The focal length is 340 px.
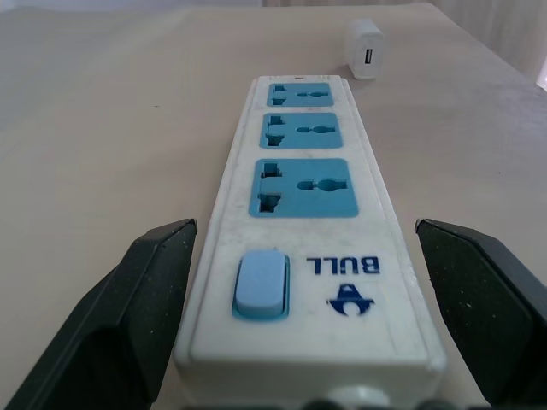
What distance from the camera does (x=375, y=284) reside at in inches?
3.03

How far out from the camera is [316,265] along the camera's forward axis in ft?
0.269

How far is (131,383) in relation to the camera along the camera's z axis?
0.217ft

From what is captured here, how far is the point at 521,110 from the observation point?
0.232m

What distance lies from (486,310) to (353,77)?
0.825ft

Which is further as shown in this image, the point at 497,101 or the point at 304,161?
the point at 497,101

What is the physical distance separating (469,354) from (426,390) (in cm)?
1.6

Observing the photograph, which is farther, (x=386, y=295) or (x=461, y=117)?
(x=461, y=117)

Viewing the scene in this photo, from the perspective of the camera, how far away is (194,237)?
0.106 meters

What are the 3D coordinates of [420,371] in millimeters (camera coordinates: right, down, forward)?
(28, 32, 64)

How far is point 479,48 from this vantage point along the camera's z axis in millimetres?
343

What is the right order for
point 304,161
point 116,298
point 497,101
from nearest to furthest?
1. point 116,298
2. point 304,161
3. point 497,101

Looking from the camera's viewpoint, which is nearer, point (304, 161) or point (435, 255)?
point (435, 255)

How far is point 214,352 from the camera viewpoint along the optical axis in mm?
66

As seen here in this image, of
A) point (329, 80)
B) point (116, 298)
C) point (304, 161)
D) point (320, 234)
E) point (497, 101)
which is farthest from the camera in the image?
point (497, 101)

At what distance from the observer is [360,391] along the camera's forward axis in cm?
6.7

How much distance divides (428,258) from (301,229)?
37 mm

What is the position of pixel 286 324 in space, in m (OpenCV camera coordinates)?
(0.003, 0.025, 0.071)

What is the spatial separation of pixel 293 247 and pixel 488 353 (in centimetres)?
4.8

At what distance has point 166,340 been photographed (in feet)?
0.255

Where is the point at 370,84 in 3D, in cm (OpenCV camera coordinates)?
(7.8, -9.8, 27.1)

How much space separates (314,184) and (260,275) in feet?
0.145
